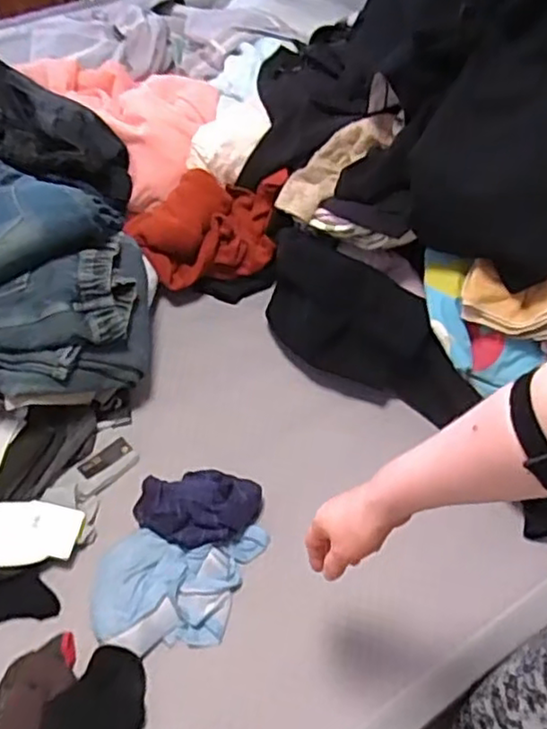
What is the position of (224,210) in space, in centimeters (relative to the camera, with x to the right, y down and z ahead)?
(-8.5, -26.8, 114.6)

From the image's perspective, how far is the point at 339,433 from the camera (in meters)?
1.06

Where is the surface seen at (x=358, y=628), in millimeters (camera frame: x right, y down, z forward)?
(106, 328, 851)

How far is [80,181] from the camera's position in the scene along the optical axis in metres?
1.14

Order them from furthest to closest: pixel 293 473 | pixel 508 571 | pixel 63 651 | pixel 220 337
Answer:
pixel 220 337, pixel 293 473, pixel 508 571, pixel 63 651

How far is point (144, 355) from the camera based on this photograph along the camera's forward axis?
39.29 inches

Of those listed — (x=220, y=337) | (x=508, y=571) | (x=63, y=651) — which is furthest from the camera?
(x=220, y=337)

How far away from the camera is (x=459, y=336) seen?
3.106 feet

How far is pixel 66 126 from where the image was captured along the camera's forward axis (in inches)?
46.87

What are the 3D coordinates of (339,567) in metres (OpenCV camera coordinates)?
(0.060, 0.185, 0.620)

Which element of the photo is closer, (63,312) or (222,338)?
(63,312)

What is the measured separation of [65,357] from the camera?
91.4 centimetres

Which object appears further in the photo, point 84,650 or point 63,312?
point 63,312

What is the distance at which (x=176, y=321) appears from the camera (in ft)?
3.74

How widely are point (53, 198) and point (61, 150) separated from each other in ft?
0.93

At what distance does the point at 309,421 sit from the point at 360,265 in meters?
0.26

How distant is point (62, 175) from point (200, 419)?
47.4 centimetres

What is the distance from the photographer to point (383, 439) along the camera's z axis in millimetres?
1042

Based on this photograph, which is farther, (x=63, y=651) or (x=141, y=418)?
(x=141, y=418)

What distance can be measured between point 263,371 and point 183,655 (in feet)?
1.50

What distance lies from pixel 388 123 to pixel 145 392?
57.2 cm

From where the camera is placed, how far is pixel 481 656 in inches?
33.13

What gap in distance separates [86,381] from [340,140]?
1.800 ft
